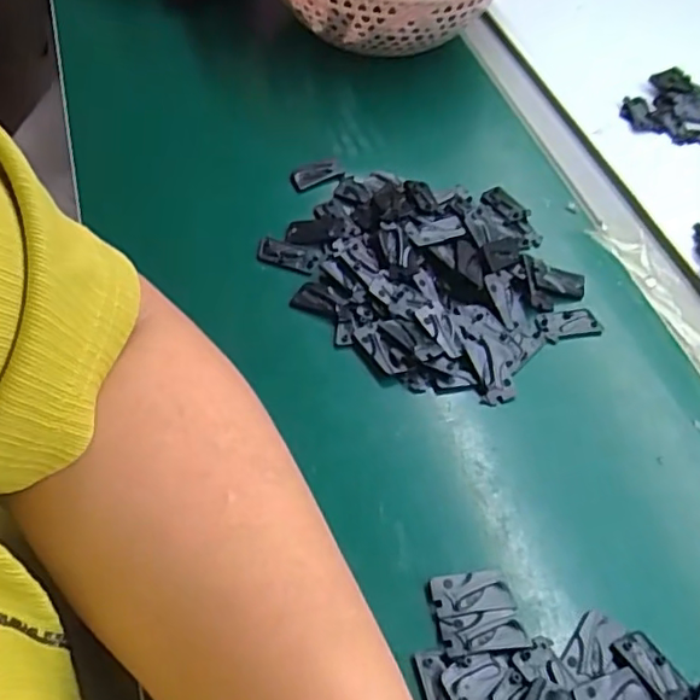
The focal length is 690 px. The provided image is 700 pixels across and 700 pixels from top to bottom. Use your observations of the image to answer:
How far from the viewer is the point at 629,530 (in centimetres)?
30.9

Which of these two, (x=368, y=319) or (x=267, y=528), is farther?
(x=368, y=319)

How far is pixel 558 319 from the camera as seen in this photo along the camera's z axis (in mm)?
374

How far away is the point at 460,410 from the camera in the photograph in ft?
1.11

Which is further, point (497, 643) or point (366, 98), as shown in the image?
point (366, 98)

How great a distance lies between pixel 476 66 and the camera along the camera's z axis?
0.51 meters

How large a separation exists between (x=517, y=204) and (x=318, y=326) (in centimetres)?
15.3

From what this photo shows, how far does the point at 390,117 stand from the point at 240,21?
0.14 m

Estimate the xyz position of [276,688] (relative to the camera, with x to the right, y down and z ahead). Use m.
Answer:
(-0.021, 0.097, 0.198)

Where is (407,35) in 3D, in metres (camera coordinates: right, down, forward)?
(0.038, -0.209, 0.457)

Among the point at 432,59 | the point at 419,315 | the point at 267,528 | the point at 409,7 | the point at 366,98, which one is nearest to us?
the point at 267,528

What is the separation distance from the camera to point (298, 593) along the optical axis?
0.21 m

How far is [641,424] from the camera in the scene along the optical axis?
0.34 m

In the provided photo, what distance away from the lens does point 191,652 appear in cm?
21.6

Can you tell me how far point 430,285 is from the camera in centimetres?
36.8

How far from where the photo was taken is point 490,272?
36.9 centimetres

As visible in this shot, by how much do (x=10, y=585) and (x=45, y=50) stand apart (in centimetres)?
101.6

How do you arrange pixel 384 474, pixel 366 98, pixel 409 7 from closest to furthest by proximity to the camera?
pixel 384 474 → pixel 409 7 → pixel 366 98

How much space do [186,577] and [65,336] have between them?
0.08m

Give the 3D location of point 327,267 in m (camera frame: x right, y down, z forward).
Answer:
(-0.012, -0.045, 0.375)

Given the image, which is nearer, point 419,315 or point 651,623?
point 651,623

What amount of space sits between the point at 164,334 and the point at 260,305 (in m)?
0.12
